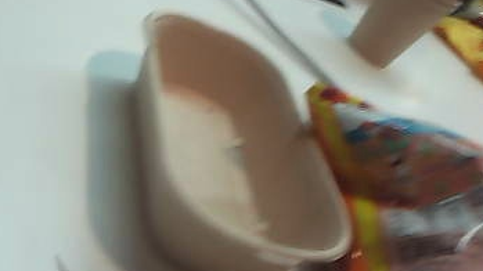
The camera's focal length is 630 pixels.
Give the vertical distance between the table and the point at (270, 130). 0.028 m.
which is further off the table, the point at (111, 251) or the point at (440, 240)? The point at (440, 240).
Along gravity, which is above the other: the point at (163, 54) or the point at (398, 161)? The point at (398, 161).
